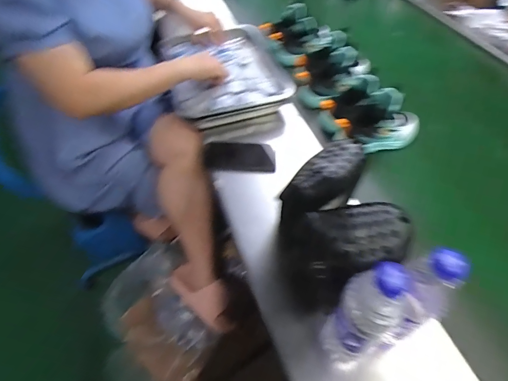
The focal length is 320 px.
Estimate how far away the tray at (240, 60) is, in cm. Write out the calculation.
Opposite edges: (172, 102), (289, 76)
True size ≈ 31.5 cm
Size in pixels = sqrt((289 - 172)^2 + (102 - 76)^2) = 120 px
Distance from the camera = focal length * true size / size in pixels = 320 * 31.5 / 120 = 84.0 cm
